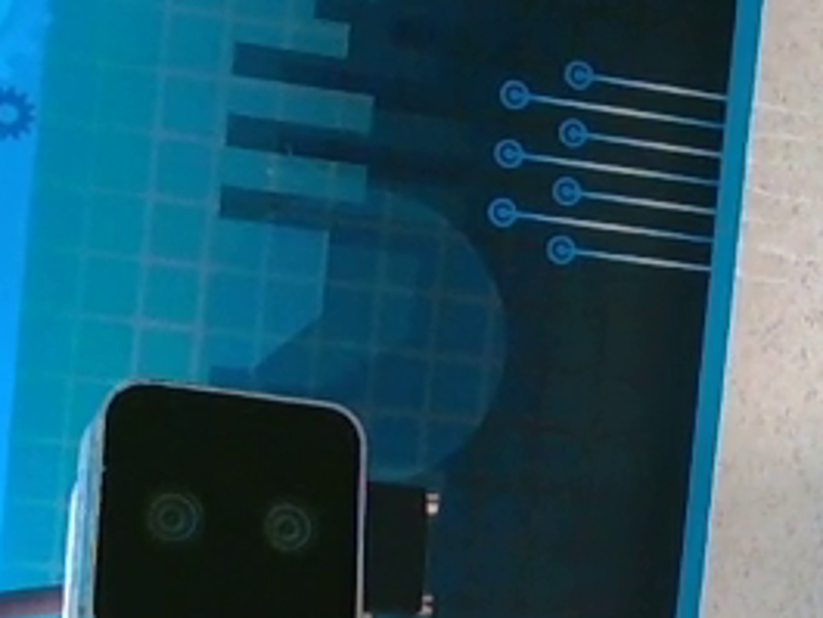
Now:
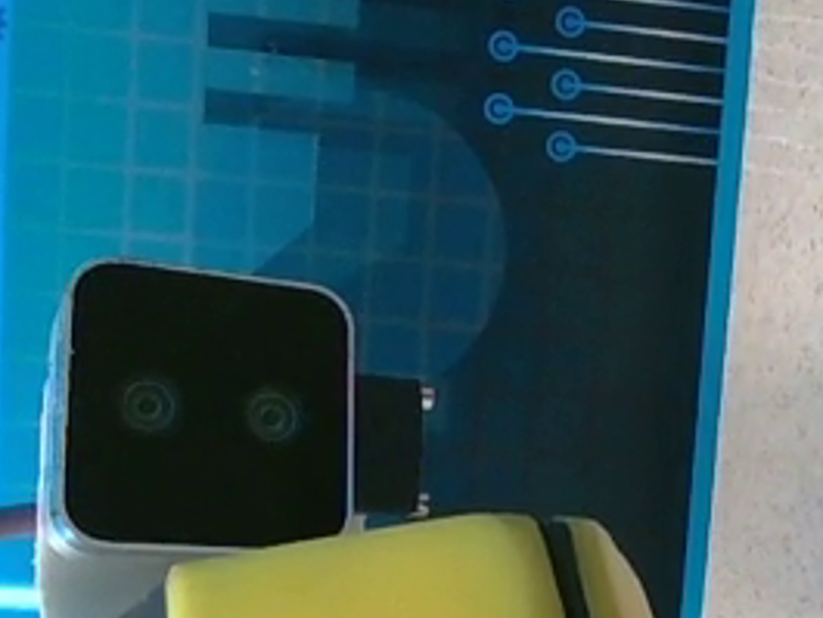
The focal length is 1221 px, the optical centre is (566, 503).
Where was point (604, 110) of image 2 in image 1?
[603, 216]
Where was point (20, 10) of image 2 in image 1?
[48, 108]
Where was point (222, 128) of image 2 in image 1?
[236, 224]
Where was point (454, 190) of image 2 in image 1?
[458, 289]
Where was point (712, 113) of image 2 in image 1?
[706, 222]
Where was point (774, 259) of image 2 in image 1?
[766, 364]
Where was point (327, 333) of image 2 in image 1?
moved
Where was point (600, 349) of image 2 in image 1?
[594, 444]
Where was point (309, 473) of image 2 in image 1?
moved
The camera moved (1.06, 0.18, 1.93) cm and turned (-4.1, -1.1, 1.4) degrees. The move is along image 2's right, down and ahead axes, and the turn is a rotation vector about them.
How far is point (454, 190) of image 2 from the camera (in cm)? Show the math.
In image 1: (458, 289)
Lens distortion: small
With the camera's turn undone = (458, 289) rotated by (4.1, 1.1, -1.4) degrees = (474, 201)
Parallax in x = 474 - 454 = 20 px
Pixels from centre = 474 - 566 = -92 px
Depth = (focal length * move right - pixels from centre * move ahead) / parallax = (1221 * 1.06 - (-92) * 1.93) / 20 = (1294.26 - (-177.56)) / 20 = 1471.82 / 20 = 73.6 cm
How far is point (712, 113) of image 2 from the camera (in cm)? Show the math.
In image 1: (706, 222)
Lens distortion: small
With the camera's turn undone = (706, 222) rotated by (4.1, 1.1, -1.4) degrees = (725, 124)
Parallax in x = 725 - 712 = 13 px
Pixels from centre = 725 - 566 = 159 px
Depth = (focal length * move right - pixels from centre * move ahead) / parallax = (1221 * 1.06 - 159 * 1.93) / 13 = (1294.26 - 306.87) / 13 = 987.39 / 13 = 76.0 cm
